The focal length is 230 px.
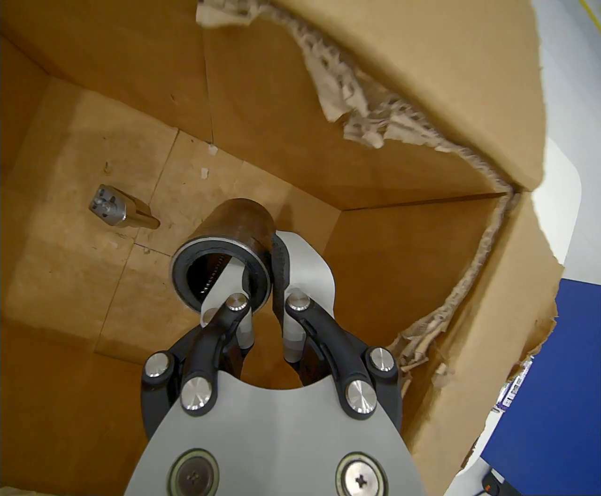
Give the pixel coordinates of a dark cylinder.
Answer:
[234, 225]

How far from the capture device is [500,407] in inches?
14.27

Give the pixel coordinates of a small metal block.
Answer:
[116,211]
